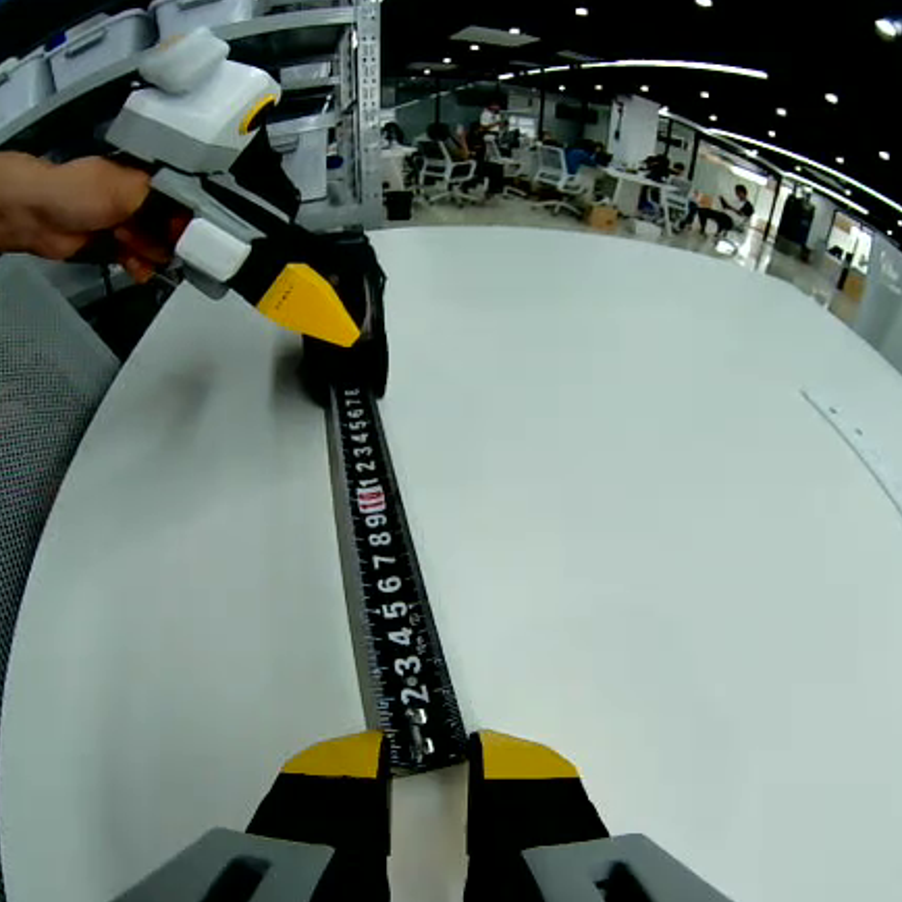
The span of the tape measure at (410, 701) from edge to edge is 2.7 centimetres.
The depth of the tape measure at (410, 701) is 11.8 centimetres.
